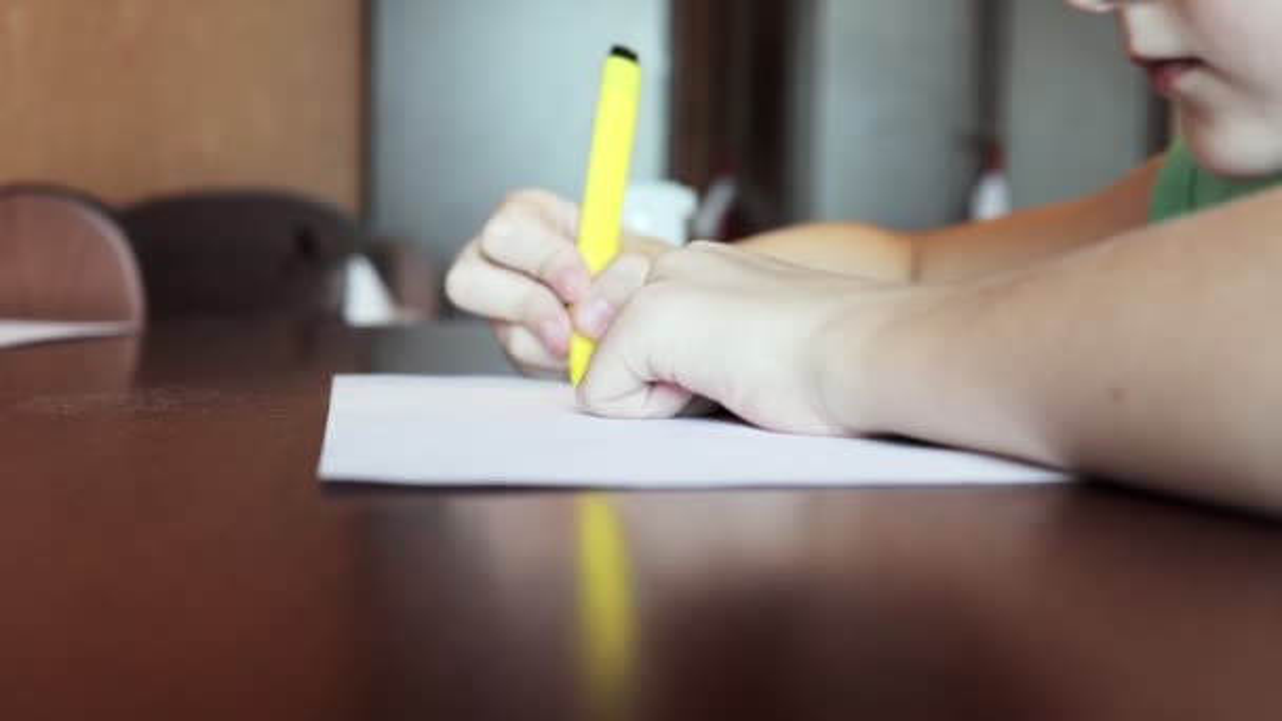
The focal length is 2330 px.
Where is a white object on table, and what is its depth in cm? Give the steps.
Pixel: (599, 445)
Edge pixels: (327, 426), (1061, 477)
Size in pixels = sqrt((1061 - 327)^2 + (477 - 426)^2) = 736 px
Actual size: about 27.0 cm
Depth = focal length * actual size / size in pixels = 2330 * 27.0 / 736 = 85.5 cm
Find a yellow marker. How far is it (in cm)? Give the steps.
Pixel: (608, 182)
Edge pixels: (574, 380), (625, 51)
Size in pixels = sqrt((625 - 574)^2 + (380 - 51)^2) = 333 px
Actual size: about 15.4 cm
Depth = focal length * actual size / size in pixels = 2330 * 15.4 / 333 = 107.8 cm
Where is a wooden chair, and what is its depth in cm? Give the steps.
Pixel: (241, 254)
Edge pixels: (133, 247), (355, 251)
Size in pixels = sqrt((355 - 133)^2 + (251 - 247)^2) = 222 px
Actual size: about 31.2 cm
Depth = focal length * actual size / size in pixels = 2330 * 31.2 / 222 = 327.5 cm
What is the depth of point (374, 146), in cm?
402.9
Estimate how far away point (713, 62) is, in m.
4.669
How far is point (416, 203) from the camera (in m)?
4.094
